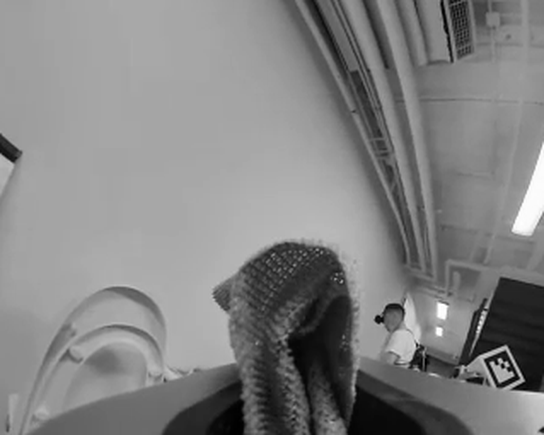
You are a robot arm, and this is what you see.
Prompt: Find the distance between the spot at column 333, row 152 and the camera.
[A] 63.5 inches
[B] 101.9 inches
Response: [A]

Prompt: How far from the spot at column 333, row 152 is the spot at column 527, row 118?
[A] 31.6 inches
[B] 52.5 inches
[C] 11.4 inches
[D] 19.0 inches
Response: [B]

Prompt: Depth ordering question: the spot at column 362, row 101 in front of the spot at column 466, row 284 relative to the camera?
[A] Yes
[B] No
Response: [A]

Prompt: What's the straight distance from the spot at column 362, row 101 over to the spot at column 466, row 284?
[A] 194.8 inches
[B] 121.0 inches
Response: [B]

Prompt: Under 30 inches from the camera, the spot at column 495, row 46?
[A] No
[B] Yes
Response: [A]

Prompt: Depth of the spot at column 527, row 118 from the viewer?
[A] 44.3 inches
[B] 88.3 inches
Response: [A]

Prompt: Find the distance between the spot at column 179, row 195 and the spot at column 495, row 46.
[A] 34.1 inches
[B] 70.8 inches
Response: [B]

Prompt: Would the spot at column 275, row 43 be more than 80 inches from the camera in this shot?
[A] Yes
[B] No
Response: [B]

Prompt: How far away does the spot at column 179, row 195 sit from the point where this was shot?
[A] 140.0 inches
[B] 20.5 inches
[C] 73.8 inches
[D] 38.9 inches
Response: [D]

